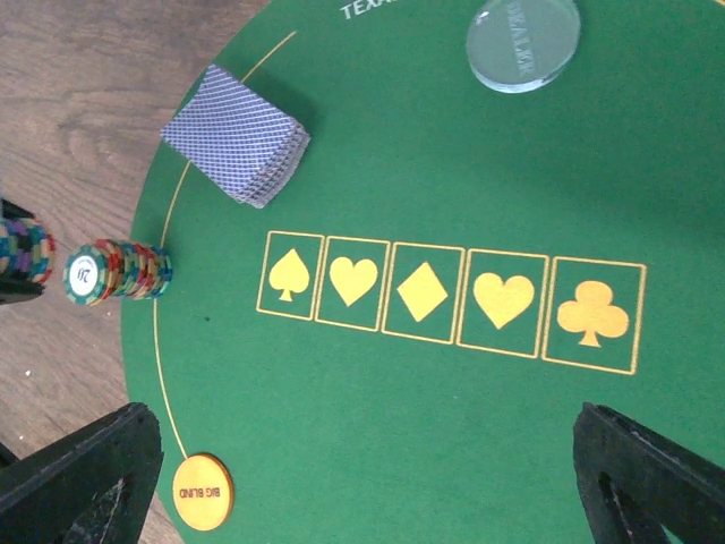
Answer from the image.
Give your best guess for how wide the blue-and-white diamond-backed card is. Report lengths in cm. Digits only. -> 6.0
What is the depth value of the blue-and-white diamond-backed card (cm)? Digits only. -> 28.4
